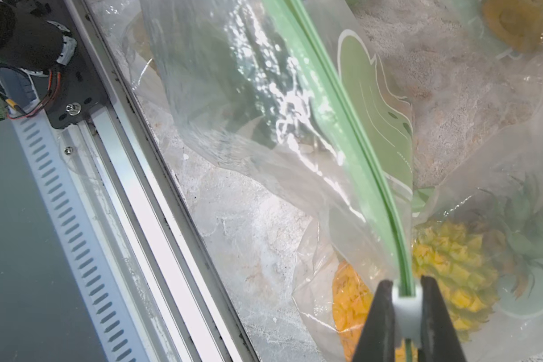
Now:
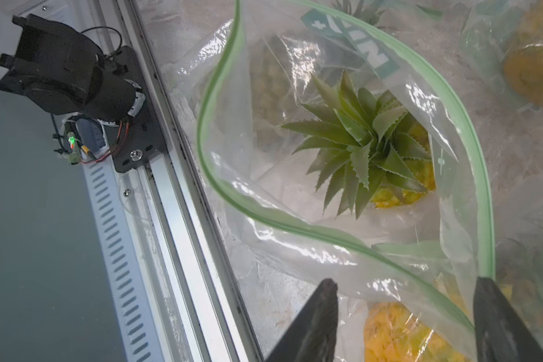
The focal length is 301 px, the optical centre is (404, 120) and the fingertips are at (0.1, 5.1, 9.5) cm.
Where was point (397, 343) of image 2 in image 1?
[365, 296]
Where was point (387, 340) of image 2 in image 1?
[354, 294]
